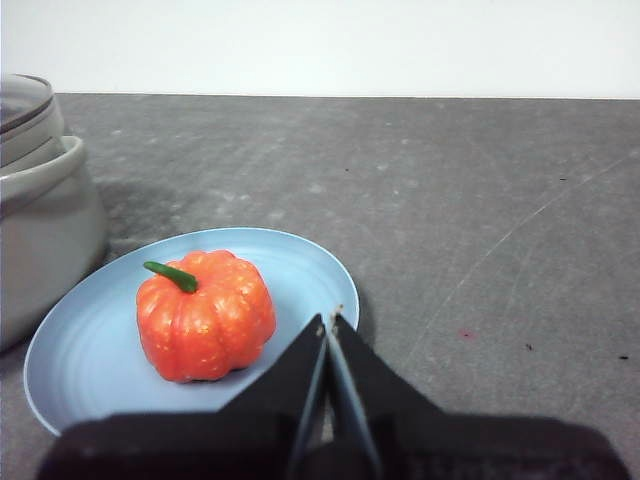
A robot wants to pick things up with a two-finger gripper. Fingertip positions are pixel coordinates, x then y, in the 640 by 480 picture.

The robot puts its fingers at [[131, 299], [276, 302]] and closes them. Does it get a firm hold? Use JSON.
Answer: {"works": true}

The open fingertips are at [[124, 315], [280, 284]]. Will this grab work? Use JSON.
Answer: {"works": true}

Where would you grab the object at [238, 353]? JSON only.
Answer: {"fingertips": [[122, 323], [277, 277]]}

